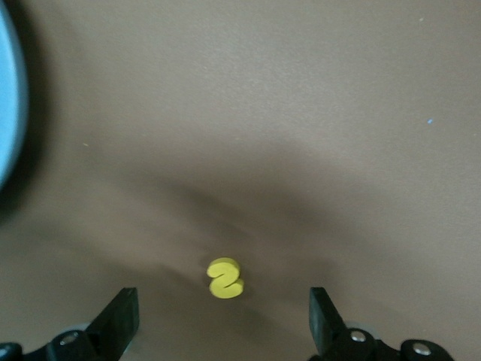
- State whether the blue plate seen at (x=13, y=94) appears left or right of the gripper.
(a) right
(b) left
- (b)
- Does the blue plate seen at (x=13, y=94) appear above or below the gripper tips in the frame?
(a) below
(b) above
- (b)
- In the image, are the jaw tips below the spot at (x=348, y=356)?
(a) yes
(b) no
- (b)
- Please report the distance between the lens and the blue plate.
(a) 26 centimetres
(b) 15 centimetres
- (b)
